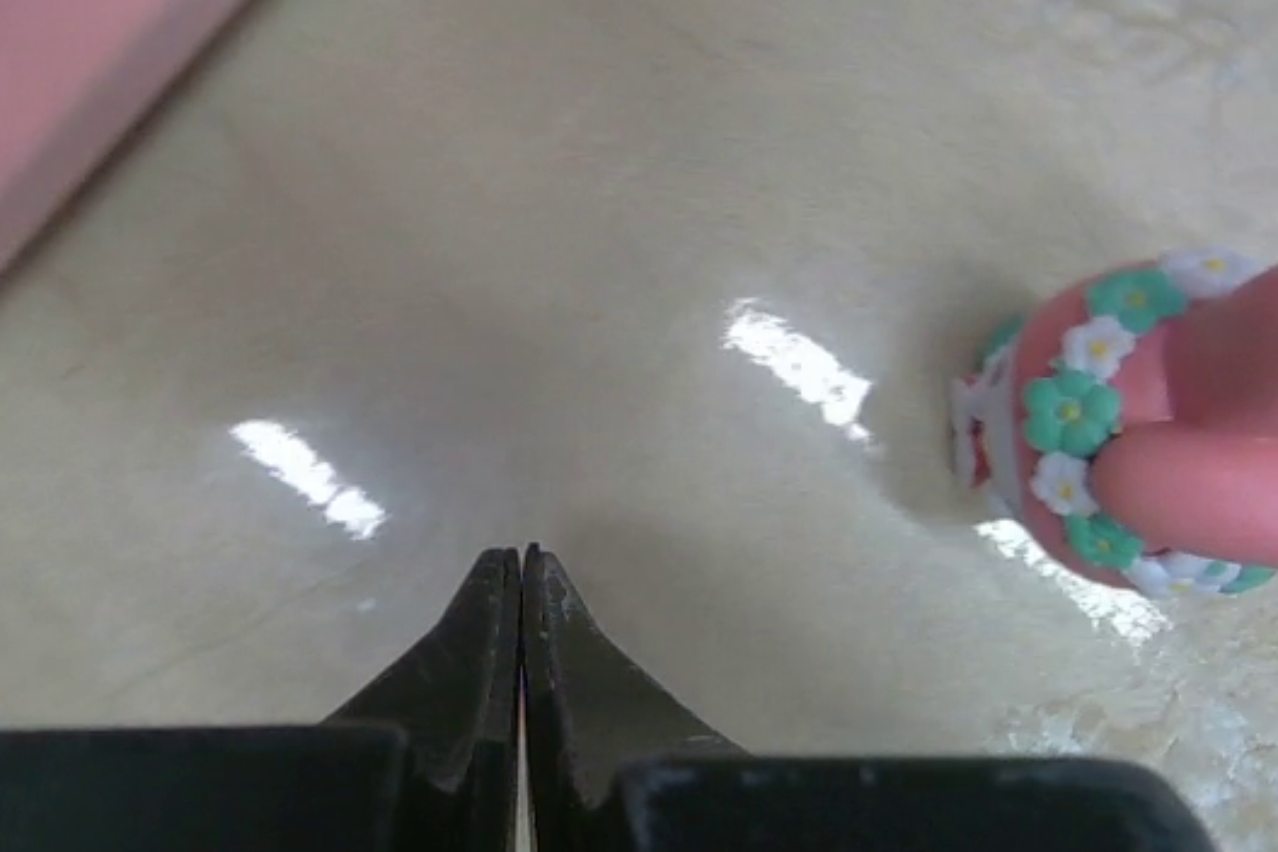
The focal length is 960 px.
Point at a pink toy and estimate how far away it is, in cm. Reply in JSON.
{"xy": [1121, 412], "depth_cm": 11.2}
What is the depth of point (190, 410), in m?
0.181
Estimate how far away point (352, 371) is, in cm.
17.7
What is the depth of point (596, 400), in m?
0.172
